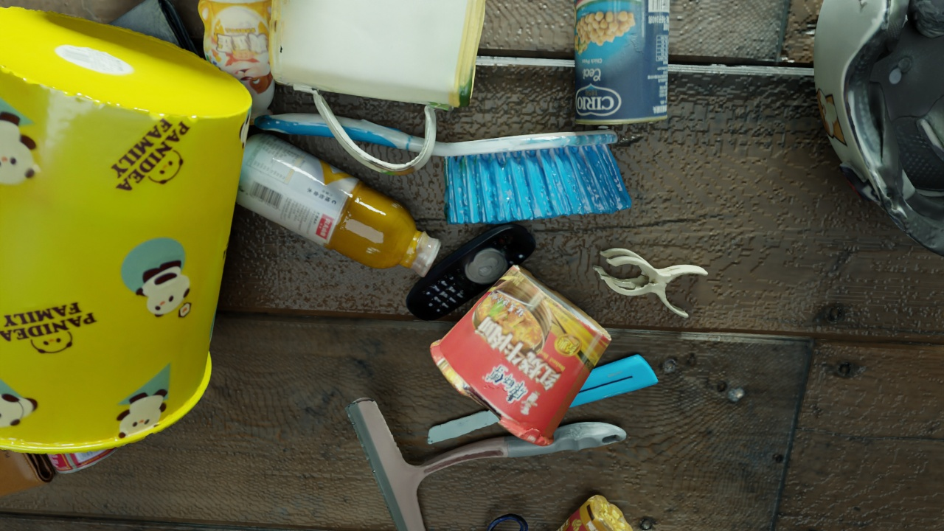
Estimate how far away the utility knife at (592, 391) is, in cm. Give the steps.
Edges: (428, 432), (651, 367)
Physical size parallel to the image plane ~ 23.1 cm
Size in the image = sqrt((651 - 428)**2 + (432 - 367)**2) = 232 px
Focal length ~ 680 px
Distance from the camera = focal length * physical size / size in the image = 680 * 23.1 / 232 = 67.7 cm
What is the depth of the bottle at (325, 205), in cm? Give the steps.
Edges: (242, 163), (435, 259)
Physical size parallel to the image plane ~ 19.0 cm
Size in the image = sqrt((435 - 242)**2 + (259 - 163)**2) = 216 px
Distance from the camera = focal length * physical size / size in the image = 680 * 19.0 / 216 = 59.8 cm
